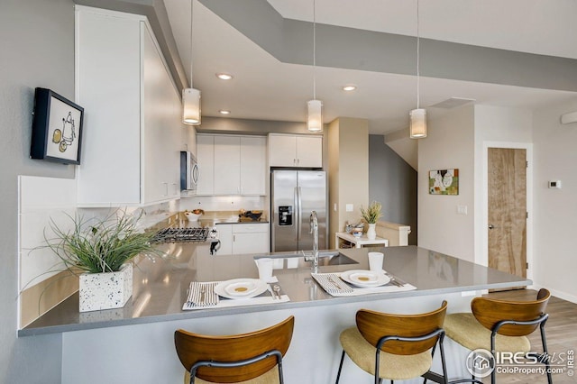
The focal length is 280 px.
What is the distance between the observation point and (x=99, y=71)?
145cm

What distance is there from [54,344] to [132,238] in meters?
0.57

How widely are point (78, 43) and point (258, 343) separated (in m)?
1.67

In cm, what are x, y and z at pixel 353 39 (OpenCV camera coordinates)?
(60, -141, 259)

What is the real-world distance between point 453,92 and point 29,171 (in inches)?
147

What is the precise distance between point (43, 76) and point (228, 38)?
1.25 meters

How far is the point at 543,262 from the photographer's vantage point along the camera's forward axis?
384 cm

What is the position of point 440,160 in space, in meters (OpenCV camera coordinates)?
(2.31, -0.49, 4.25)

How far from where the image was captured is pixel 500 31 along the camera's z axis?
2615 millimetres

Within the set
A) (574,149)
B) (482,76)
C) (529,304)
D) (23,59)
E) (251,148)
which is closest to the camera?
(23,59)

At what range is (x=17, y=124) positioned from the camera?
3.42 ft

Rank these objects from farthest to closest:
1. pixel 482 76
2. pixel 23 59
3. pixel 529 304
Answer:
1. pixel 482 76
2. pixel 529 304
3. pixel 23 59

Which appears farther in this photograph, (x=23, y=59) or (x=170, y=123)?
(x=170, y=123)

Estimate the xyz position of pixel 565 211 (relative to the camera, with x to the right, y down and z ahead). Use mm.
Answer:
(3532, 247, 3566)

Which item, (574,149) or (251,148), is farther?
(251,148)

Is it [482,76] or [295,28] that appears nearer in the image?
[295,28]

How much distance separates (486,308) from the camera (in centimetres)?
140

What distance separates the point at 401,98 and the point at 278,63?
177cm

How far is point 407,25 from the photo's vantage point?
253 cm

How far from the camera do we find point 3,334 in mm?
957

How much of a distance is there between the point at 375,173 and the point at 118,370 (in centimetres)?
538

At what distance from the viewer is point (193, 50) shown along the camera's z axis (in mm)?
2262

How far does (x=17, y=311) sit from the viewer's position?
3.37 ft
